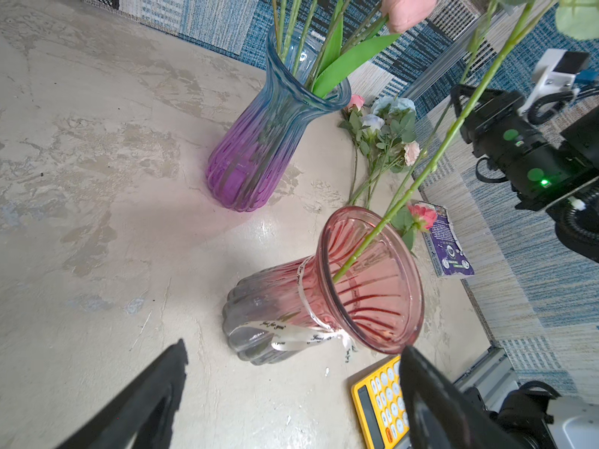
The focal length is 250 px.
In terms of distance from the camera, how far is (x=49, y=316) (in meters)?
0.235

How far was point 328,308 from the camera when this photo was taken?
0.559ft

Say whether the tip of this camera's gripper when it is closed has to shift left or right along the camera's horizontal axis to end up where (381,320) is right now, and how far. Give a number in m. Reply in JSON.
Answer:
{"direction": "right", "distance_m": 0.065}

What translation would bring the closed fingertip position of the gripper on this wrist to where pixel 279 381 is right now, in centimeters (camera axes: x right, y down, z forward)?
(-2.3, 13.9, 23.2)

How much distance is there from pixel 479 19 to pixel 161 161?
2.797 ft

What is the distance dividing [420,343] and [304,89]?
1.603ft

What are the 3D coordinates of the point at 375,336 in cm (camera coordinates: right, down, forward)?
(5.1, 7.1, 17.5)

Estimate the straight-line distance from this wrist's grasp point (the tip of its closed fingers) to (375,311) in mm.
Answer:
129

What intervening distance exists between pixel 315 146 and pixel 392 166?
26.2 cm

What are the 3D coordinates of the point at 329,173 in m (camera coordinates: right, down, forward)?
(0.065, -0.107, 0.560)

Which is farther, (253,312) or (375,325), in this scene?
(253,312)

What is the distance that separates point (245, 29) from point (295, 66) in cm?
38.2

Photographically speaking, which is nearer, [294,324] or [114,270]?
[294,324]

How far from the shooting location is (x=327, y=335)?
19.9 cm

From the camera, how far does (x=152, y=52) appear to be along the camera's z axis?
16.75 inches

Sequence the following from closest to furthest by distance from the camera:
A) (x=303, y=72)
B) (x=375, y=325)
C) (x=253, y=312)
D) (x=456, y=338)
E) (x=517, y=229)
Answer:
(x=375, y=325)
(x=253, y=312)
(x=303, y=72)
(x=456, y=338)
(x=517, y=229)

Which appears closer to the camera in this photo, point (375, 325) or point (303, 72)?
point (375, 325)

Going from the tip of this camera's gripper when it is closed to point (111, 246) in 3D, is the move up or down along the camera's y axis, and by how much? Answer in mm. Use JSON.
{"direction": "up", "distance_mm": 25}

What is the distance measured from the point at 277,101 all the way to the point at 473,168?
682mm

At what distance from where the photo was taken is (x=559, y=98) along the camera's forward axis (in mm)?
335

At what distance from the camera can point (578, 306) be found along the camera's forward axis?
55.9cm

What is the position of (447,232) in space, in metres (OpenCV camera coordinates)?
(0.412, 0.019, 0.710)

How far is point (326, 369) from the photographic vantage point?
0.369 m

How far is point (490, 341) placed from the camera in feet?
2.177

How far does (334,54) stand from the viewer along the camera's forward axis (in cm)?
25.9

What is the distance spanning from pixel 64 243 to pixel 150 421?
285mm

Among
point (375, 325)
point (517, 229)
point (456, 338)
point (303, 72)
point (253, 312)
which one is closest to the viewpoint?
point (375, 325)
